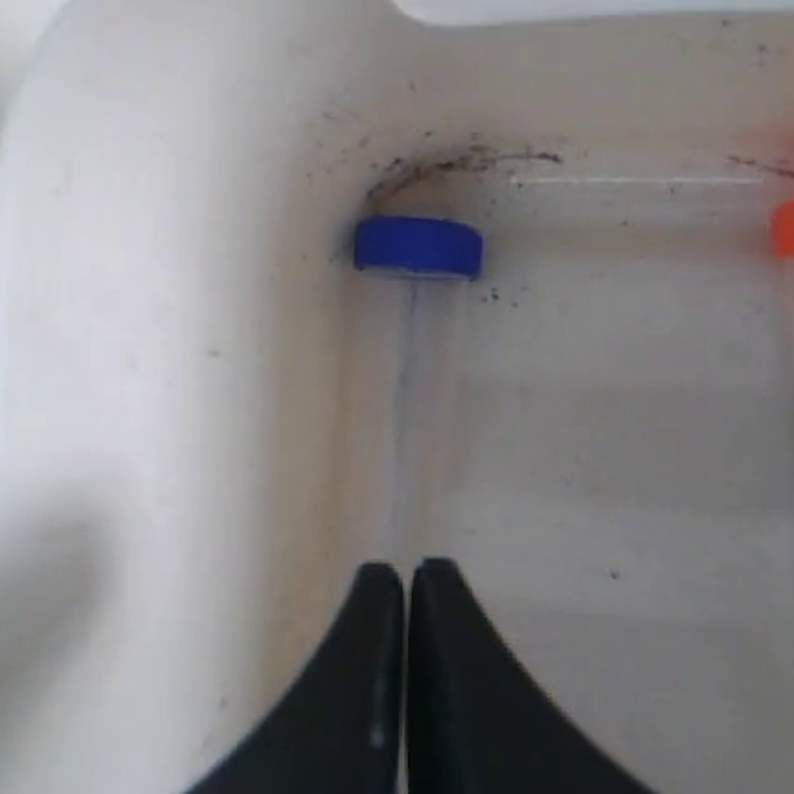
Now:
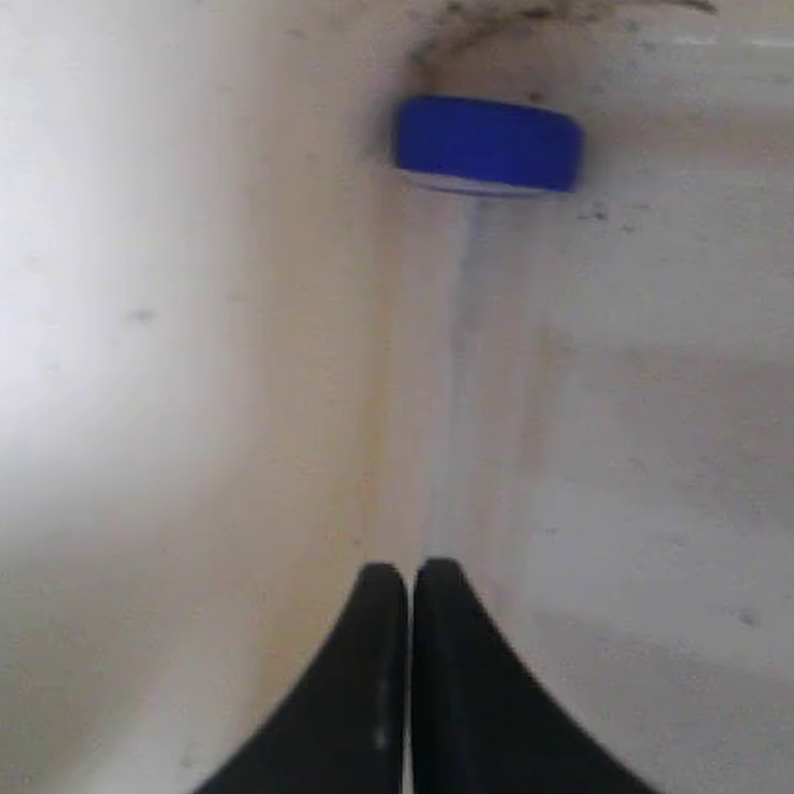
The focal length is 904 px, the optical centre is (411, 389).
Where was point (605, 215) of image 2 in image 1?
[498, 296]
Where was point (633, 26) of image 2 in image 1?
[508, 172]
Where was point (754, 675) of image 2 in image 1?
[626, 615]
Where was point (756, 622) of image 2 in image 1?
[624, 575]
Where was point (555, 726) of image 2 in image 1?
on the gripper
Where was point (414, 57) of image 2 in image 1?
[368, 193]
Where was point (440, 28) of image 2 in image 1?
[387, 174]
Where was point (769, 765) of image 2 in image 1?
[642, 683]
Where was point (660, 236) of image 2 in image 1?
[537, 308]
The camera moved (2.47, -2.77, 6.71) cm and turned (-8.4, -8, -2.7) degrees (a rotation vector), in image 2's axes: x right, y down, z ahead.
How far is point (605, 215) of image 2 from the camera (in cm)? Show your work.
Same point in image 1: (498, 296)
Lens distortion: small
Without the rotation = (498, 296) rotated by (8.4, 8, 2.7) degrees = (640, 162)
Disparity in y = 162 - 215 = -53 px
Pixels from centre = 162 - 389 = -227 px
Depth = (focal length × move down - pixels from centre × move ahead) / disparity = (904 × (-2.77) - (-227) × 6.71) / (-53) = (-2504.08 - (-1523.17)) / (-53) = -980.91 / (-53) = 18.5 cm
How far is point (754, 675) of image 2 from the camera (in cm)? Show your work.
Same point in image 1: (626, 615)
Lens distortion: small
Without the rotation = (626, 615) rotated by (8.4, 8, 2.7) degrees = (749, 498)
Disparity in y = 498 - 675 = -177 px
Pixels from centre = 498 - 389 = 109 px
Depth = (focal length × move down - pixels from centre × move ahead) / disparity = (904 × (-2.77) - 109 × 6.71) / (-177) = (-2504.08 - 731.39) / (-177) = -3235.47 / (-177) = 18.3 cm
